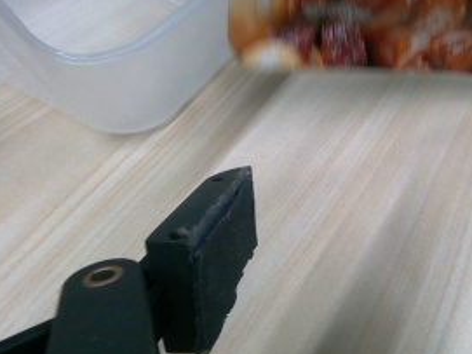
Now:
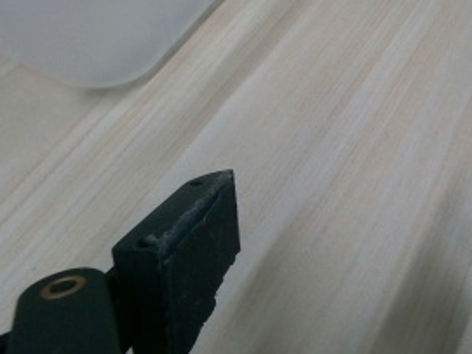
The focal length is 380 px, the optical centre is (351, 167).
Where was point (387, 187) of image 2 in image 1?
[372, 229]
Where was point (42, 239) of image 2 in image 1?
[66, 266]
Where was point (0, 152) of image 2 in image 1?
[33, 187]
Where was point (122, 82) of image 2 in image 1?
[144, 129]
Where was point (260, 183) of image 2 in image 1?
[261, 222]
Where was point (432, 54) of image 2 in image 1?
[414, 114]
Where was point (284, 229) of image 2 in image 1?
[281, 263]
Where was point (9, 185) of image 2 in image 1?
[39, 216]
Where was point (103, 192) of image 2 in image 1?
[122, 225]
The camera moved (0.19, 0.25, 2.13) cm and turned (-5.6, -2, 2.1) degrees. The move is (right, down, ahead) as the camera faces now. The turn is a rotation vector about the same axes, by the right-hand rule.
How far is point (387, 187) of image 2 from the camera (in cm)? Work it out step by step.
In image 1: (372, 229)
Lens distortion: small
Corrected for the turn = (372, 229) rotated by (5.6, 2, -2.1) degrees = (387, 190)
Disparity in y = 190 - 187 = 3 px, too small to triangulate
Depth by eye ≈ 13.5 cm
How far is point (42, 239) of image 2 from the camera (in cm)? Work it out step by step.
In image 1: (66, 266)
Lens distortion: small
Corrected for the turn = (66, 266) rotated by (5.6, 2, -2.1) degrees = (95, 235)
Disparity in x = 95 - 42 = 53 px
Pixels from centre = 95 - 351 = -256 px
Depth = (focal length × move right - pixels from centre × move ahead) / disparity = (380 × 0.19 - (-256) × 2.13) / 53 = (72.2 - (-545.28)) / 53 = 617.48 / 53 = 11.7 cm
